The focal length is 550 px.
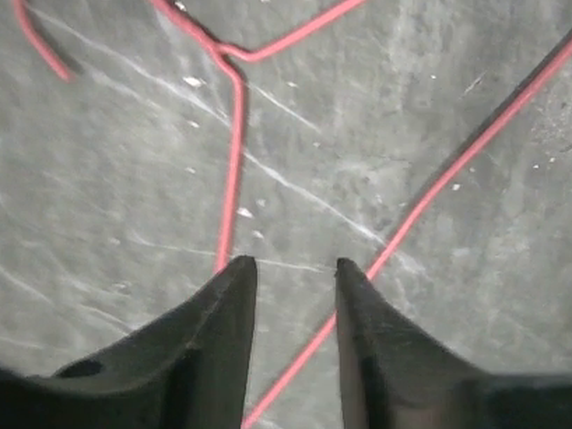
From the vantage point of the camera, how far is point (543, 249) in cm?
26.0

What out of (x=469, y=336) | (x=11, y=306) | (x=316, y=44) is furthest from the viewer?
(x=11, y=306)

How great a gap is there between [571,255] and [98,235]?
0.24m

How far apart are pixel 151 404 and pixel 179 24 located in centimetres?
20.3

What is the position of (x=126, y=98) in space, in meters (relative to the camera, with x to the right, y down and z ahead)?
(-0.074, -0.054, 0.257)

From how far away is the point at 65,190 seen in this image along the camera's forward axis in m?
0.28

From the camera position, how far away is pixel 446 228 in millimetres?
262

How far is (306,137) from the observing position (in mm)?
253

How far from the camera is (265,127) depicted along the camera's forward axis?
254 millimetres

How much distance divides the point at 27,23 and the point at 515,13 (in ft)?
0.70

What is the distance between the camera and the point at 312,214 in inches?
10.55

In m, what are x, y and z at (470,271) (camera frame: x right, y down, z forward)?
(0.092, 0.029, 0.270)

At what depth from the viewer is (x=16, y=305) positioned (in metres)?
0.31

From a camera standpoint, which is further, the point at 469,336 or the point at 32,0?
the point at 469,336

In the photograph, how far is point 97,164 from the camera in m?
0.27

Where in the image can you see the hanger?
(238, 130)

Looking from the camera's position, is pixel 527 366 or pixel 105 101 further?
pixel 527 366

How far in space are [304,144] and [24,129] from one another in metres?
0.14
